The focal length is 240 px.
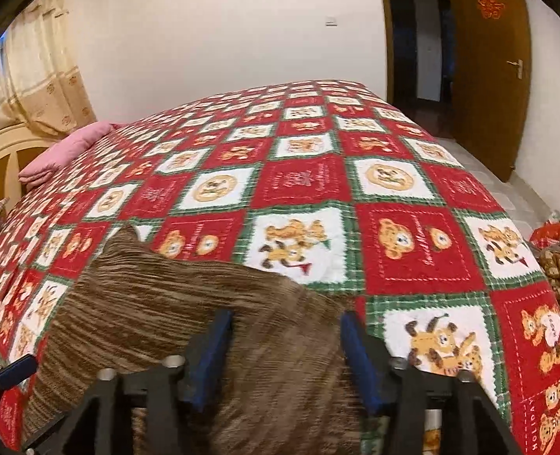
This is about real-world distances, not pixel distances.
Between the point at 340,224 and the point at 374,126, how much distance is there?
27.0 centimetres

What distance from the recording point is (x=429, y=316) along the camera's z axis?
0.114 m

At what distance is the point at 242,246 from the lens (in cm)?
18.2

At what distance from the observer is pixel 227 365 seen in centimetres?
8.8

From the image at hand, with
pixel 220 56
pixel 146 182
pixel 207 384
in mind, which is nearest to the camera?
pixel 207 384

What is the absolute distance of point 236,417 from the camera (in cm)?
7.0

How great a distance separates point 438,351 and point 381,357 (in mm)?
59

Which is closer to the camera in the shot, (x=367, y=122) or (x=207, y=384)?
(x=207, y=384)

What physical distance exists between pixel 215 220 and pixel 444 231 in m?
0.200

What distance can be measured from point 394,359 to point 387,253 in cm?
9.8

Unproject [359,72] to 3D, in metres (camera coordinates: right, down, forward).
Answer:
(0.613, -1.264, 1.562)

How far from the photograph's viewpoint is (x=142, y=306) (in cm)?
11.4

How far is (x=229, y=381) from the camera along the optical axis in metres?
0.082

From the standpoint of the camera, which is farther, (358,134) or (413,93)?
(413,93)

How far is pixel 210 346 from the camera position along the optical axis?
78 mm

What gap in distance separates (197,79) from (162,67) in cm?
34.0

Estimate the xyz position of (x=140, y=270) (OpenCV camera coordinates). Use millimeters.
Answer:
(-88, 25, 130)

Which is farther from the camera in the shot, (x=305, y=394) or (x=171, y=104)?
(x=171, y=104)

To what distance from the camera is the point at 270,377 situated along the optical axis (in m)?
0.084

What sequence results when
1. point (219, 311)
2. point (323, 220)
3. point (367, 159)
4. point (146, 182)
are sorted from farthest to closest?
point (146, 182)
point (367, 159)
point (323, 220)
point (219, 311)

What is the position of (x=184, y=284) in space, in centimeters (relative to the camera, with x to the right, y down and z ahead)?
(-5.3, 3.1, 12.3)

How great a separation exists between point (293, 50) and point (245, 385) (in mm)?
2010

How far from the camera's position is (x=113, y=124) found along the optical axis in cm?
134.6
